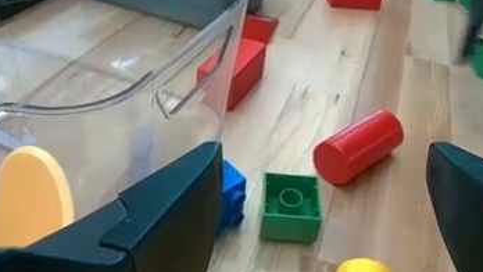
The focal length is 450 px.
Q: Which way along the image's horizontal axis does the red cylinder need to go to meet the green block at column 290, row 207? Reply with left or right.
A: Left.
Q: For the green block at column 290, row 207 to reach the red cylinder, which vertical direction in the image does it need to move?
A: Up.
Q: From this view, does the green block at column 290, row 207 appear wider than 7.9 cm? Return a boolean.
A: False
